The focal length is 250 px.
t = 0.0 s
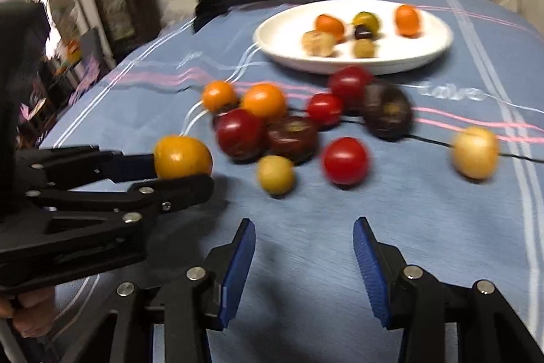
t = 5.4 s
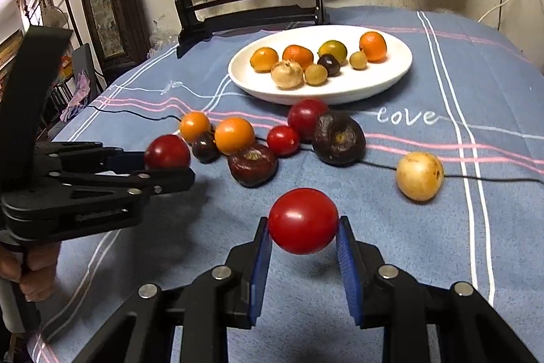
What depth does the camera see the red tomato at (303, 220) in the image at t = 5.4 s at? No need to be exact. The camera sees the red tomato at (303, 220) in the image at t = 5.4 s at a depth of 110 mm.
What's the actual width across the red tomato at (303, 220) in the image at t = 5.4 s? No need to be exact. To fit around the red tomato at (303, 220) in the image at t = 5.4 s, the fingers should spread 32 mm.
